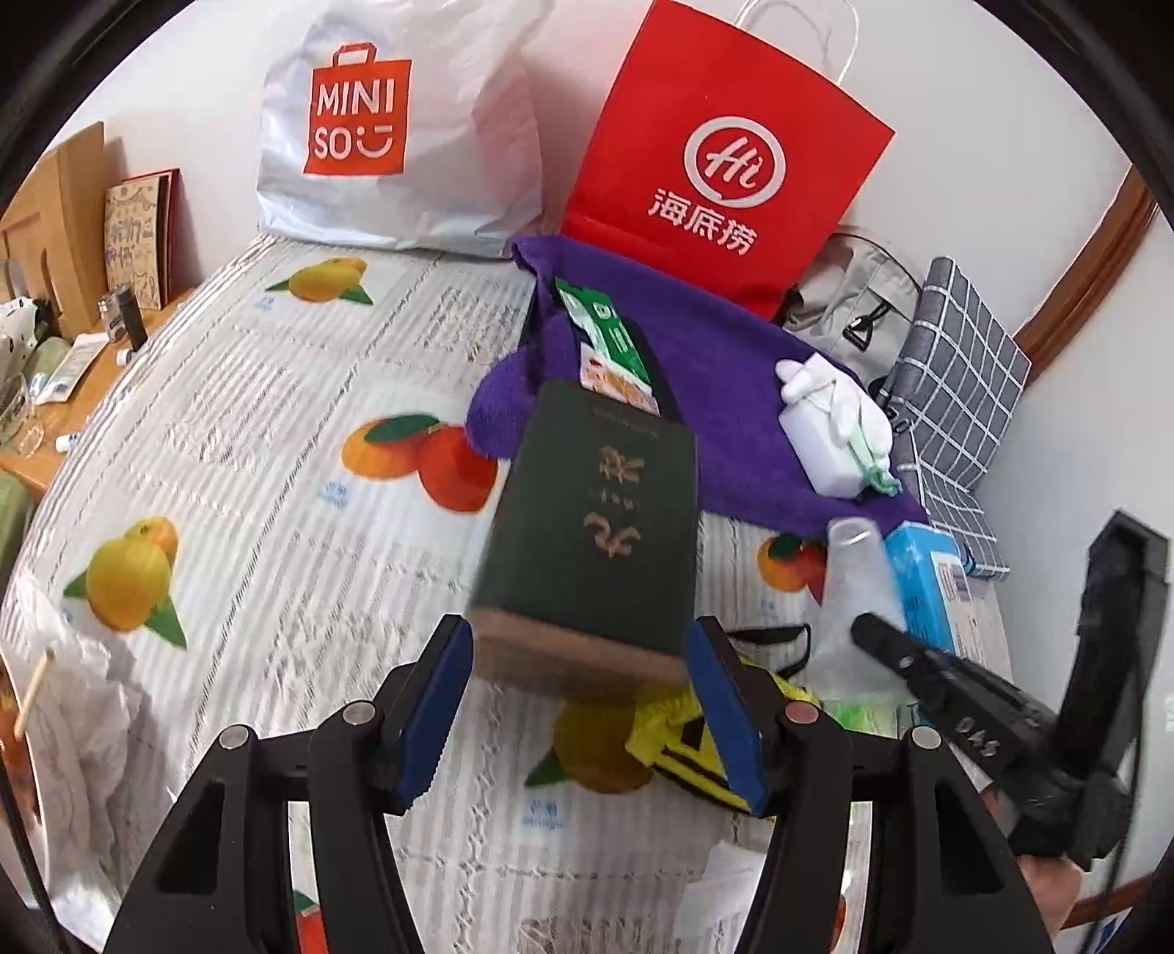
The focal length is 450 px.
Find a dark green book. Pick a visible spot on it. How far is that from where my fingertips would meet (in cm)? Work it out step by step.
Where the fingertips would meet: at (579, 627), depth ~ 13.1 cm
Dark green book: at (588, 564), depth ~ 15.0 cm
Ahead = object depth - fingertip depth = 15.0 - 13.1 = 1.9 cm
Right of the fingertips ~ 0.3 cm
Down from the fingertips ~ -1.6 cm
Distance = sqrt(ahead**2 + right**2 + down**2) = sqrt(1.9**2 + 0.3**2 + (-1.6)**2) = 2.5 cm
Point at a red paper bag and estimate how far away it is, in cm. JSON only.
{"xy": [727, 160], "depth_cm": 26.7}
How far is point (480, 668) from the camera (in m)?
0.158
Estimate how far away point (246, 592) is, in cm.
15.6
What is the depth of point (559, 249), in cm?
31.4
